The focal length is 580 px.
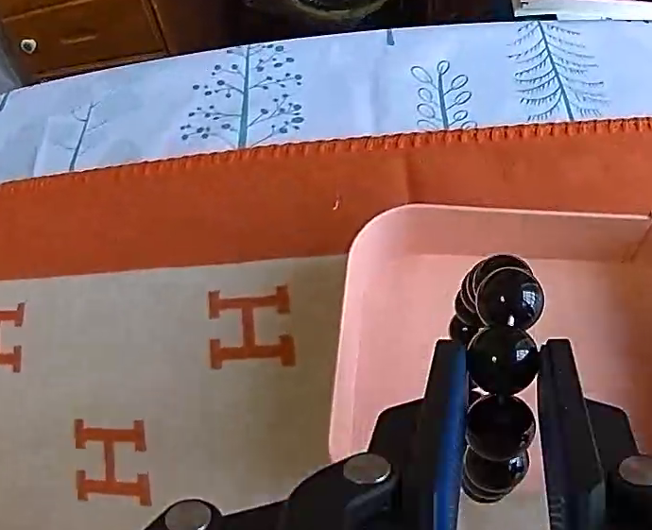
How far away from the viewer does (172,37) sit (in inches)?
40.19

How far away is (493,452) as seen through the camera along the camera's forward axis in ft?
0.381

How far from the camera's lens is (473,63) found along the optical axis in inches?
14.35

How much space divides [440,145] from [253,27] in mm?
978

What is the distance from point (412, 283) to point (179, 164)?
166 mm

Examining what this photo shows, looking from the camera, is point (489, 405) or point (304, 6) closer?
point (489, 405)

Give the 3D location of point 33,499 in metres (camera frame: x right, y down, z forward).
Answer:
(-0.171, 0.128, 0.277)

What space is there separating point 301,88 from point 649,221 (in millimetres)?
235

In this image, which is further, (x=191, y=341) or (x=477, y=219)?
(x=191, y=341)

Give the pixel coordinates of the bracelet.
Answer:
(500, 356)

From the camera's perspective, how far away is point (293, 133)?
357 mm

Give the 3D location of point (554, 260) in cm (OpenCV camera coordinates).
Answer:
(11.9, -0.2, 28.9)

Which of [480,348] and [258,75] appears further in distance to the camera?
[258,75]

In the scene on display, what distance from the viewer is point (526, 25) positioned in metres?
0.373

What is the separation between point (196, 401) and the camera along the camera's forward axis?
0.289 m

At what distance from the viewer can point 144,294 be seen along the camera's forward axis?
12.62 inches

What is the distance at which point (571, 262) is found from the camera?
0.286 metres

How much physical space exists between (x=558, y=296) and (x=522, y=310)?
181 millimetres
